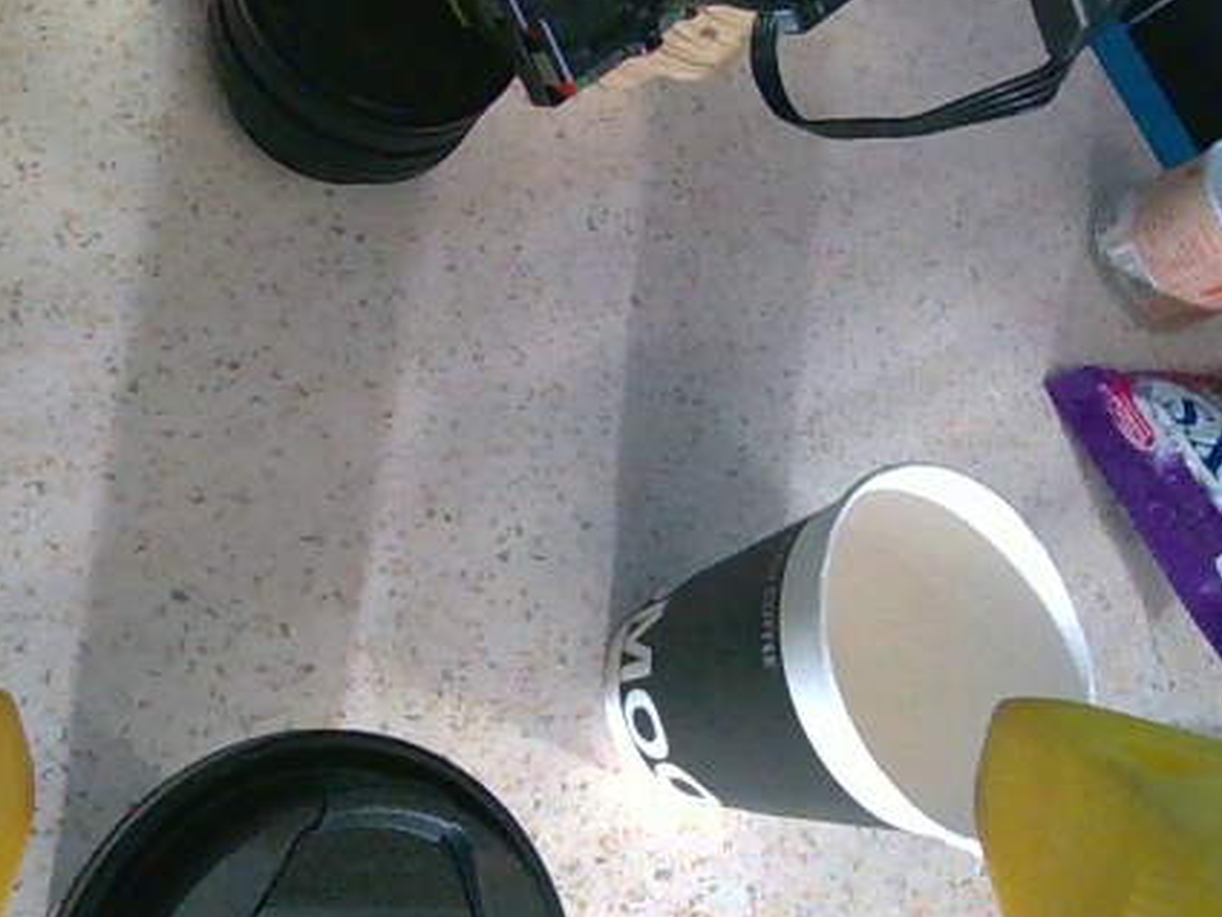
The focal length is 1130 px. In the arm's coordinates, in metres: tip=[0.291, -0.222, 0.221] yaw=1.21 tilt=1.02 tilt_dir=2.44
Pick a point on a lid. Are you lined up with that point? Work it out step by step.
Lid: pixel (321, 880)
Spot straight below the gripper: (210, 812)
Offset right in the image ~ 0.015 m
Offset up in the image ~ -0.009 m
Image right, in the arm's axes = (cos(yaw), sin(yaw)) = (cos(1.21), sin(1.21)) = (0.353, 0.936)
Image up, in the arm's axes = (-sin(yaw), cos(yaw)) = (-0.936, 0.353)
Move = offset right * image right + offset up * image up = 0.015 * (0.353, 0.936) + (-0.009) * (-0.936, 0.353) = (0.014, 0.011) m
New position = tip + move = (0.291, -0.222) + (0.014, 0.011) = (0.305, -0.211) m
Distance to move = sqrt(0.014**2 + 0.011**2) = 0.018 m
Lined up (within 0.02 m)? 0.018 < 0.02, so yes
